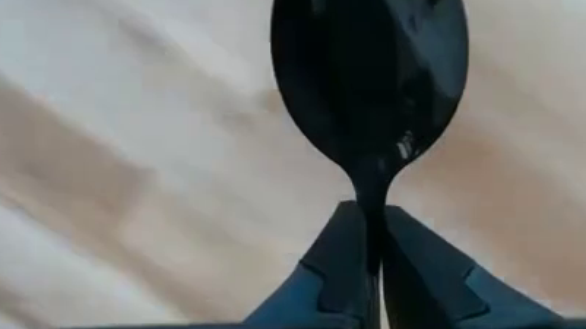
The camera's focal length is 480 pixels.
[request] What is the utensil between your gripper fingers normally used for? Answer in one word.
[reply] Eating
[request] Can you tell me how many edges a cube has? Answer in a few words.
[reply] It has twelve edges.
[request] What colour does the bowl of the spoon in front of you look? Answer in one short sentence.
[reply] The bowl of the spoon looks black.
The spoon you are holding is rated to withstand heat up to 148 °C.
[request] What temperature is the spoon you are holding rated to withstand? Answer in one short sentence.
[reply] The spoon is rated to withstand up to 148 °C.
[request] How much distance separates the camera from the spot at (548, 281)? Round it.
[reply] 15 cm.
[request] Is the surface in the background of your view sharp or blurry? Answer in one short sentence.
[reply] The surface in the background is blurry.
